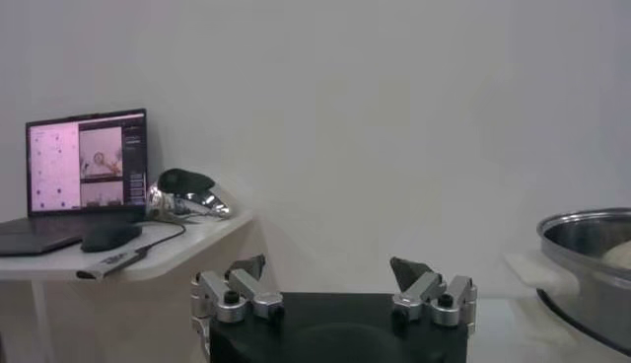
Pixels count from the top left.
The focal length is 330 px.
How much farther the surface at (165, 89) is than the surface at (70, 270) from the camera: 343 millimetres.
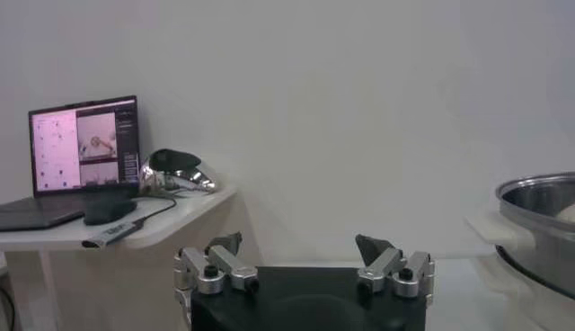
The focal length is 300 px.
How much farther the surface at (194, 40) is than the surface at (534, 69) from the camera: 141 millimetres.
